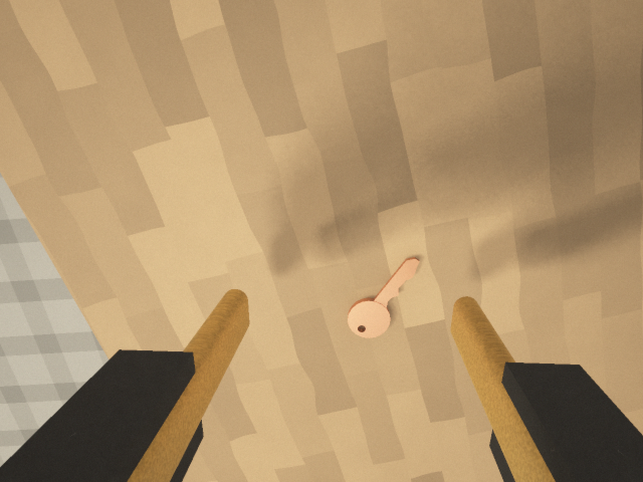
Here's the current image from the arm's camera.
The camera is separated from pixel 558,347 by 17.9 centimeters.
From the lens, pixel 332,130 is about 15.4 centimeters away.
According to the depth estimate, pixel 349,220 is 16.7 centimeters from the camera.
